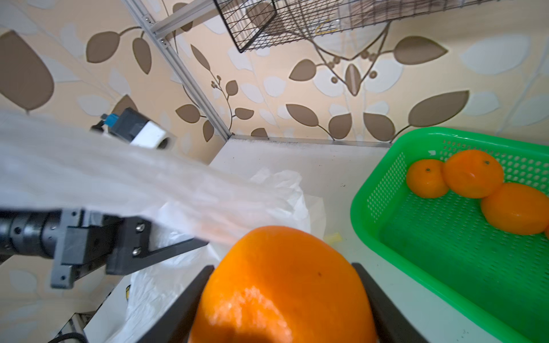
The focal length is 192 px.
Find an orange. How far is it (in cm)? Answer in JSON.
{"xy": [282, 290], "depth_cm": 6.0}
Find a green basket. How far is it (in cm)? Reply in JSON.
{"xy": [368, 190], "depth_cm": 36.1}
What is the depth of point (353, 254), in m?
0.38
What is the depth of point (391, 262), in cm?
28.2
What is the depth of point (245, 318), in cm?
5.8
